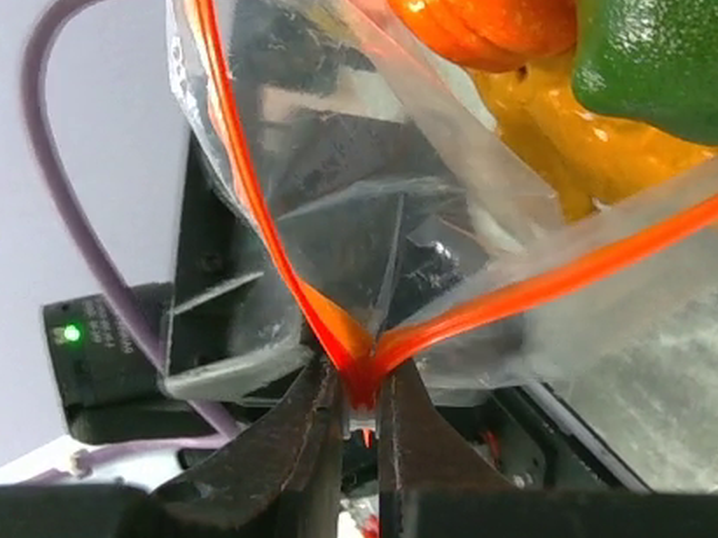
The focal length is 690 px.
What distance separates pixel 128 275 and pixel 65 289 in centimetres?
5.9

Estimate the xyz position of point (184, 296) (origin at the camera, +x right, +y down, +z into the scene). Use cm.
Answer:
(-5.2, 0.8, 20.6)

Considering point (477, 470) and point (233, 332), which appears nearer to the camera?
point (477, 470)

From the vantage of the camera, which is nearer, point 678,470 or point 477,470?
point 477,470

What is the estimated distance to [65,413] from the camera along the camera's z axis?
10.40 inches

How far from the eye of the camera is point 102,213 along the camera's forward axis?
25.57 inches

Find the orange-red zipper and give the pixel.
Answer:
[638,238]

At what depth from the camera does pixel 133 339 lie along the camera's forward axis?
26.2cm

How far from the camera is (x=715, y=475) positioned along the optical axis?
1.039ft

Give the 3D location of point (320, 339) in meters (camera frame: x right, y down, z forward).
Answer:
(-0.007, 0.014, 0.135)

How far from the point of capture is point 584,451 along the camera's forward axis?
42.1cm

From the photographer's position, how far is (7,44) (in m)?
0.559

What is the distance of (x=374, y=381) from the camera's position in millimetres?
129

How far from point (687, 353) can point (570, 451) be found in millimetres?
137

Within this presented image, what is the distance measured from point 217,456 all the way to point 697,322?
27.5 cm

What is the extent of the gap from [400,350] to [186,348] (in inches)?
3.52

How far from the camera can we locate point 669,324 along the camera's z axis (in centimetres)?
32.0

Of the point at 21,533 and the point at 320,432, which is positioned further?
the point at 320,432
